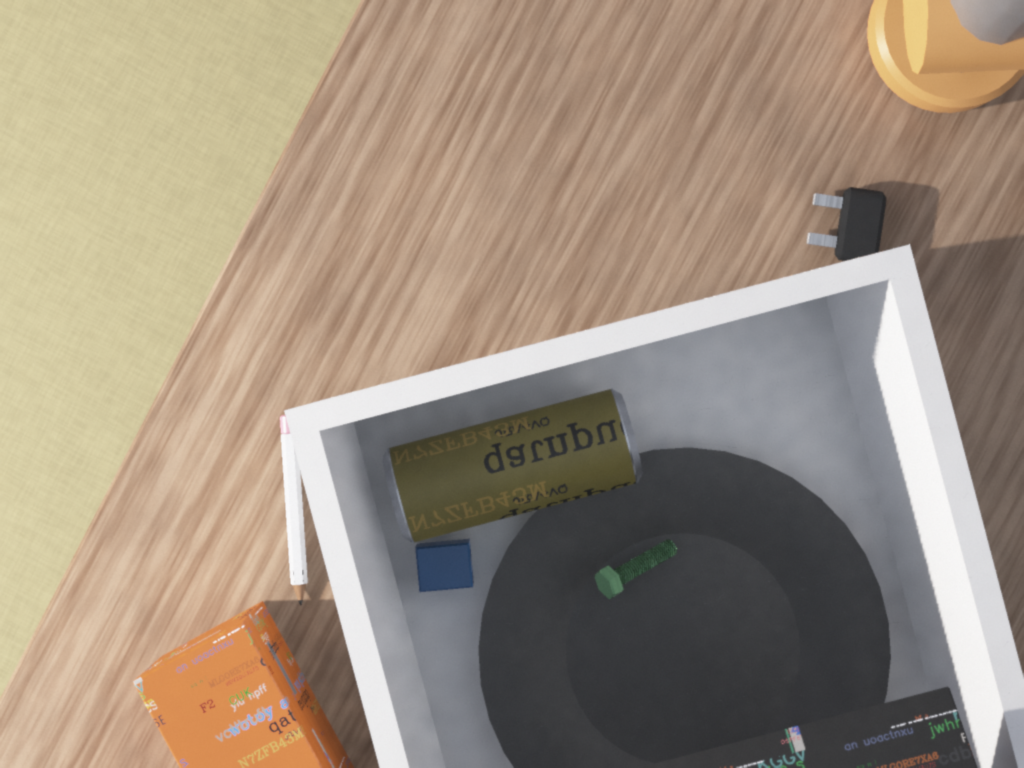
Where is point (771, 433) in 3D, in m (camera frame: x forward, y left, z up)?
(1.259, -0.146, -0.028)

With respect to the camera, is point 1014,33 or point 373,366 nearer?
point 1014,33

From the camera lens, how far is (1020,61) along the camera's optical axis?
113.9 cm

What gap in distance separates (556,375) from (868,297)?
21.3cm

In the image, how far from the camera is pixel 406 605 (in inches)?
49.64

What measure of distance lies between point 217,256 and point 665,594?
104.4 centimetres

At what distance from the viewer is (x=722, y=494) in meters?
1.248

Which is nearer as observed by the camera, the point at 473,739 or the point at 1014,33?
the point at 1014,33

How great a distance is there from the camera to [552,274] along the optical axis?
126.1 cm

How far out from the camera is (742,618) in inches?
49.49

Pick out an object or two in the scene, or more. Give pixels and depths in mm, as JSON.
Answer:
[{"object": "block", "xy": [444, 565], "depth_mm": 1233}, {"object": "pencil", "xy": [294, 512], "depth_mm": 1254}]

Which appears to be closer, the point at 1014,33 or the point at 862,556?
the point at 1014,33

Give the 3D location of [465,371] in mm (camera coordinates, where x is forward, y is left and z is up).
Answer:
(1042, 22, 6)

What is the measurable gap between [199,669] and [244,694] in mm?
27

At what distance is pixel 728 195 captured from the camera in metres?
1.260

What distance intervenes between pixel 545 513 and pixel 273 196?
9.22 inches

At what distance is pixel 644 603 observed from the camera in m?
1.257

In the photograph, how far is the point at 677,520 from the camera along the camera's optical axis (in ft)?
4.112
